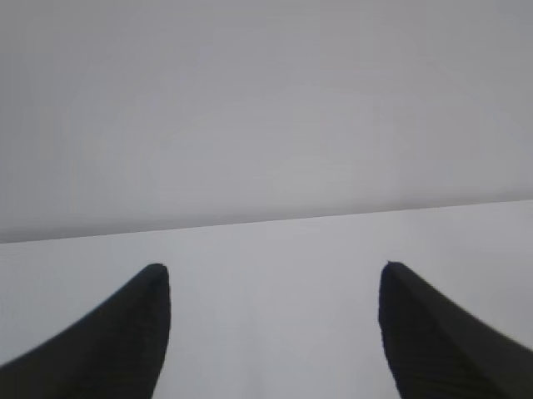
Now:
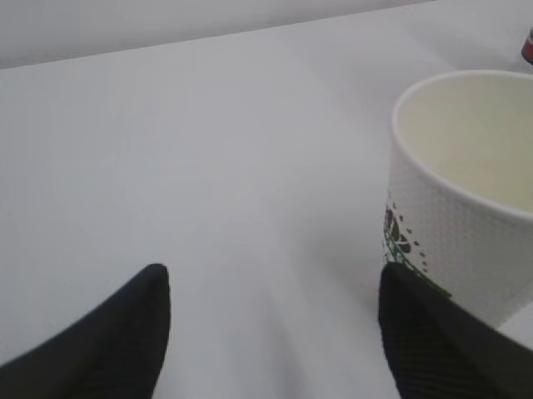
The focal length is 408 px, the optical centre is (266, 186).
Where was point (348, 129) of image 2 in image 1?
hidden
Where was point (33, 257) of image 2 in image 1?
out of view
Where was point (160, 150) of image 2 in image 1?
[292, 333]
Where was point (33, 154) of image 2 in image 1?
[187, 319]
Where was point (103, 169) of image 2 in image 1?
[243, 346]
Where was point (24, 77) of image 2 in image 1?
[184, 238]
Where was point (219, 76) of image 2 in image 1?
[346, 258]
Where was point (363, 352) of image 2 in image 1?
out of view
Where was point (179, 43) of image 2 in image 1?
[310, 218]
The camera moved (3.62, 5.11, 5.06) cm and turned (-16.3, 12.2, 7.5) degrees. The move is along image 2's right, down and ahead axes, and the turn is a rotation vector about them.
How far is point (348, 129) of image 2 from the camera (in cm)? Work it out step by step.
In image 1: hidden, so can't triangulate
Depth ≈ 33.2 cm
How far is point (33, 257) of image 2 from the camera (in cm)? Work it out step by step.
In image 1: out of view, so can't triangulate
Depth ≈ 24.0 cm
